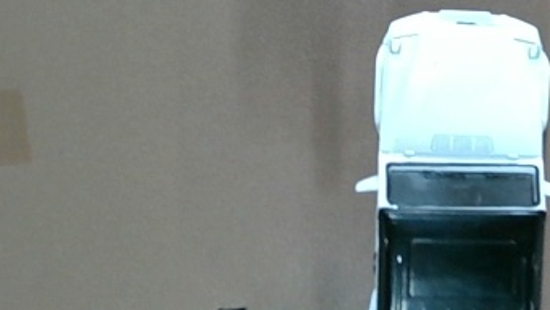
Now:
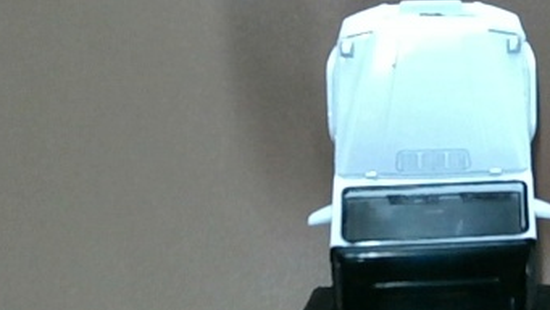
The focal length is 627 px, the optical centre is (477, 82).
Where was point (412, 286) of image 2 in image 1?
moved
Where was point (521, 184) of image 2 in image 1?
moved
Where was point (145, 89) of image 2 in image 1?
out of view
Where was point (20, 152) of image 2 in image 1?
out of view
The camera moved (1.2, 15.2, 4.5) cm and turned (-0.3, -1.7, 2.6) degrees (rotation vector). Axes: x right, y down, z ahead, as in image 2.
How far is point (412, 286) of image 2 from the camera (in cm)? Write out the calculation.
In image 1: it moved, so can't triangulate
Estimated depth ≈ 13.4 cm
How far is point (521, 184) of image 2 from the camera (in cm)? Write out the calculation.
In image 1: it moved, so can't triangulate
Estimated depth ≈ 14.4 cm
